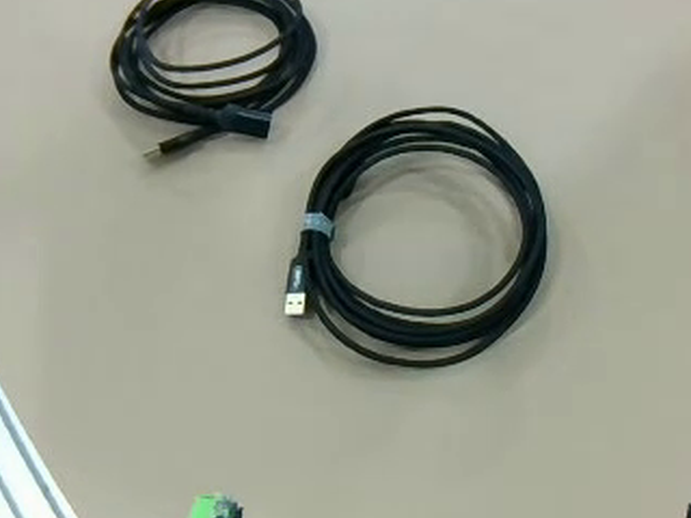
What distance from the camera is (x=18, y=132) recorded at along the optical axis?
1.701 ft

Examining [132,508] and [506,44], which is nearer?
[132,508]

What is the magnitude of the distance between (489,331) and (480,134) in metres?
0.126

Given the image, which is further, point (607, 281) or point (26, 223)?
point (26, 223)

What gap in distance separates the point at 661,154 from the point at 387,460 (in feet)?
0.891

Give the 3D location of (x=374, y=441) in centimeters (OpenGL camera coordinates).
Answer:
(1.5, -9.8, -41.1)

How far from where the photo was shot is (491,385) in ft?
1.385

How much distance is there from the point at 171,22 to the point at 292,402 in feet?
0.999

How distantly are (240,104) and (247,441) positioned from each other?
22.2 cm

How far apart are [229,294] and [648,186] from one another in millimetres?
272

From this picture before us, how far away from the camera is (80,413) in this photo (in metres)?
0.425

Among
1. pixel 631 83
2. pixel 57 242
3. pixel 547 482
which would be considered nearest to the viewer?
pixel 547 482

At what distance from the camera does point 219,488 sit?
402 mm

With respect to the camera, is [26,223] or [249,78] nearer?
[26,223]

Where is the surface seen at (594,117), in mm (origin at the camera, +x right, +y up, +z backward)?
(166, 97, -503)

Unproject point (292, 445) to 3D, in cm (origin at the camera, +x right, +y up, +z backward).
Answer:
(-3.0, -10.0, -41.2)

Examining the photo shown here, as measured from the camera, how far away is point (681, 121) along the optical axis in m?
0.500

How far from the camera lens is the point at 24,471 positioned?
55.3 cm

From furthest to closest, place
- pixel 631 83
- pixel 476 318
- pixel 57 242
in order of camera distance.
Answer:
pixel 631 83, pixel 57 242, pixel 476 318

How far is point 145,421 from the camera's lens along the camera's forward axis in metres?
0.421

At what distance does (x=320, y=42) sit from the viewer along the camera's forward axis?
54.1 cm

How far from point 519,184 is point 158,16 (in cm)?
29.3

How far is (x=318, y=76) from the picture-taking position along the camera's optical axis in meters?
0.525
